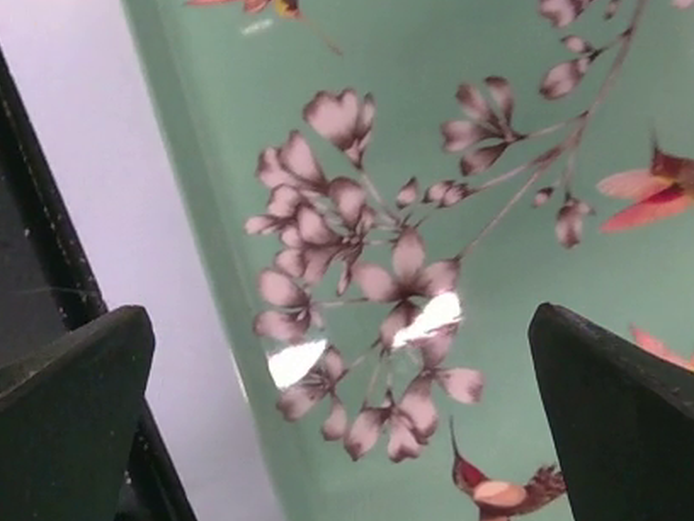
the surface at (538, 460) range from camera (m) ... 0.32
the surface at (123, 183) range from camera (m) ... 0.32
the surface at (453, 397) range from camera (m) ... 0.32
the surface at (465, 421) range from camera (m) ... 0.32
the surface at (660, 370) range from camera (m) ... 0.10
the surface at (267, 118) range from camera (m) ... 0.31
